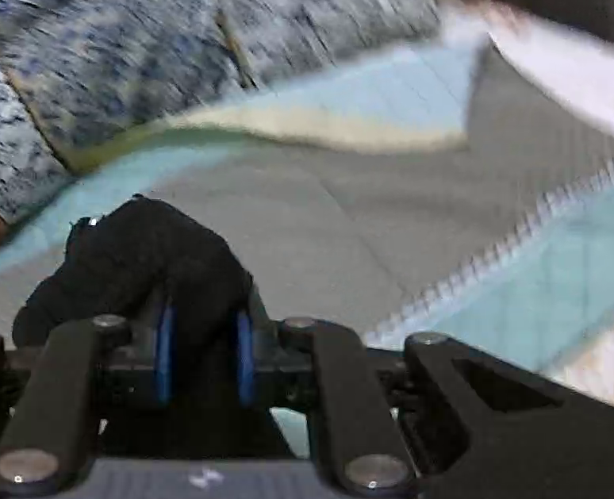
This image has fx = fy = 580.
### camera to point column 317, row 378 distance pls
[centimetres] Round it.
8

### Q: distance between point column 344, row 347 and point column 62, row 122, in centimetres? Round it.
50

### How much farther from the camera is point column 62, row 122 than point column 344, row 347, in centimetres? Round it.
42

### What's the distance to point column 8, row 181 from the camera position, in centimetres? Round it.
50

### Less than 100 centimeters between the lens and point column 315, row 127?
Yes

